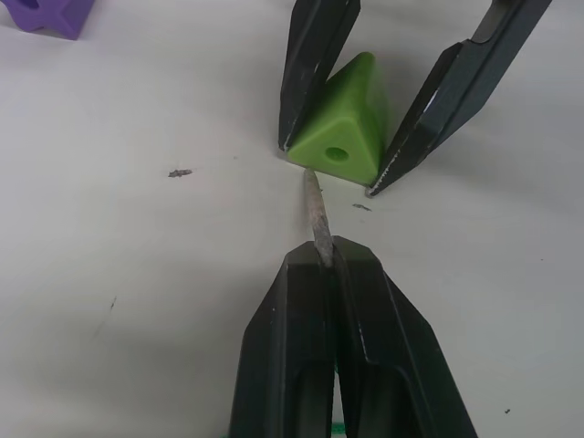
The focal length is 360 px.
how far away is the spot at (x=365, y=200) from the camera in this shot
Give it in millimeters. 122
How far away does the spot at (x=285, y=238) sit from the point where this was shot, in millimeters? 114
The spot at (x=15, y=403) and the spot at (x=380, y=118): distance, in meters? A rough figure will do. 0.13
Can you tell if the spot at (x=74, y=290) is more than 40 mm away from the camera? Yes
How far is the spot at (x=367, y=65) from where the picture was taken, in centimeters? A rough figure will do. 12
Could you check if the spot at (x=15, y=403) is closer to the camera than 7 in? Yes
